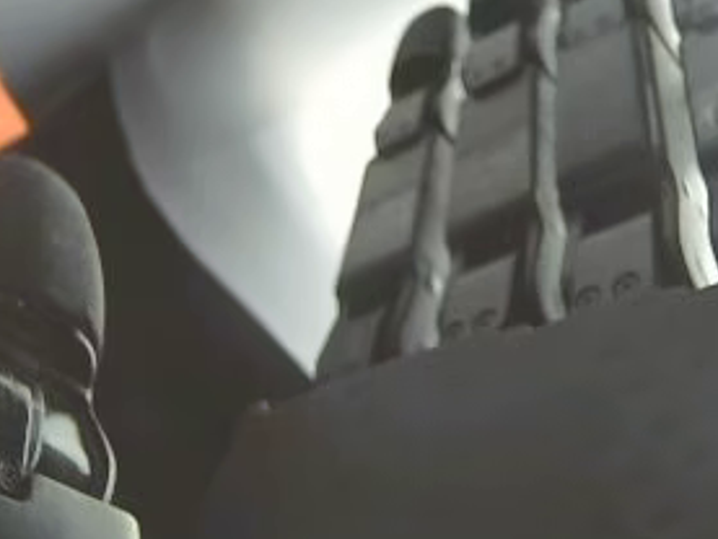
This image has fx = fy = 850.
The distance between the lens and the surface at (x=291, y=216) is 57.3 centimeters.
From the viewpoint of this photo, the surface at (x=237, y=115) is 55.7 centimeters away.
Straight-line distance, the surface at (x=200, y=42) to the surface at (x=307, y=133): 9.2 centimeters.
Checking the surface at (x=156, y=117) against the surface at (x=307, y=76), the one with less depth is the surface at (x=307, y=76).
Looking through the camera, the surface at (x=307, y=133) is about 53.8 centimeters away.
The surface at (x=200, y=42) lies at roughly 54.9 centimeters from the camera.
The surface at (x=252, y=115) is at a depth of 55.1 centimeters.
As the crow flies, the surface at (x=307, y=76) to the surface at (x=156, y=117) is 13.8 centimeters.
